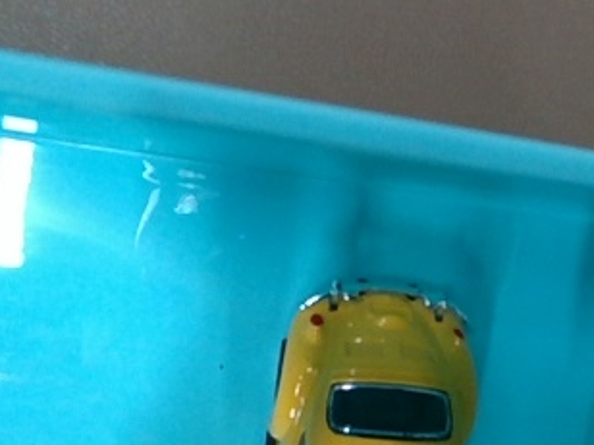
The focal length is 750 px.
**Estimate the distance between the camera and the point at <479, 12>.**
About 17.7 cm

**Estimate the distance between the camera and the point at <577, 228>.**
About 17.9 cm

**Estimate the distance between the camera and the point at <581, 195>.**
About 11.4 cm

**Estimate the distance between the camera and the point at <242, 390>.**
About 17.9 cm

**Estimate the distance between the camera and the point at <93, 24>.**
About 17.3 cm

**Estimate the distance between the camera and the point at <186, 122>.**
About 9.2 cm

**What's the distance between the point at <93, 24> and the point at <479, 12>?**
About 8.7 cm

**So how far away from us is the point at <326, 224> in this picture?**
About 17.5 cm

